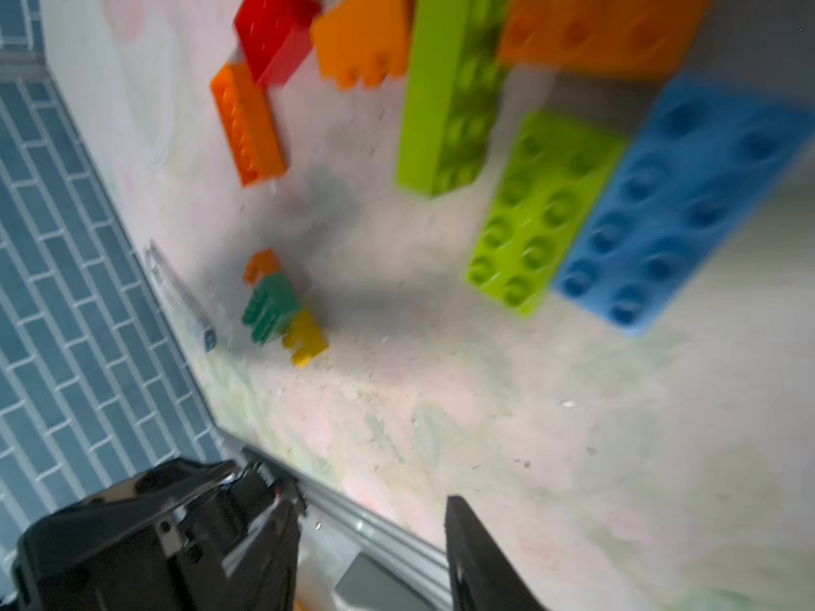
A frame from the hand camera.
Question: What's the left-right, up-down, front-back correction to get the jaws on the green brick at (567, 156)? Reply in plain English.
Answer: Should be 2.5 inches right, 3.2 inches up and 2.2 inches forward.

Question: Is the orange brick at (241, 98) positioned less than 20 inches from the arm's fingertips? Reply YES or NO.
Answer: YES

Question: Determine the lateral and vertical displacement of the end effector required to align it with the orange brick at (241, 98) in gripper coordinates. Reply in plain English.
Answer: The sideways and vertical offset from the gripper's axis to the orange brick at (241, 98) is 3.1 inches left and 4.1 inches up.

